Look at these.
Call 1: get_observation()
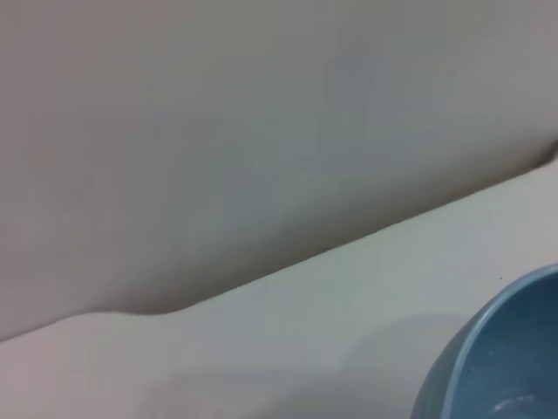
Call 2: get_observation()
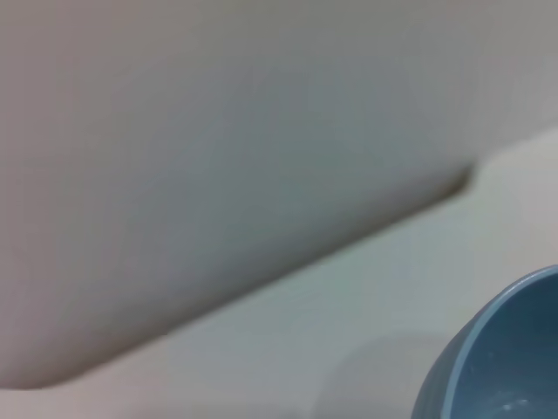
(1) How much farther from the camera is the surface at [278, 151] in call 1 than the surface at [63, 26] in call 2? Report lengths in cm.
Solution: 10.2
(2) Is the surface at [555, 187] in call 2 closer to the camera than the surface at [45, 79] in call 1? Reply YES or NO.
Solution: NO
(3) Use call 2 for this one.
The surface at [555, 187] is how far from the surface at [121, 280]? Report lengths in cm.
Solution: 34.2
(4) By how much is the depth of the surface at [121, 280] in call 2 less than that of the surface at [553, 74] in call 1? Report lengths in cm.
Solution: 7.0
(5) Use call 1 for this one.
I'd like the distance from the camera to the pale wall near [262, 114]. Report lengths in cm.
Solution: 27.2
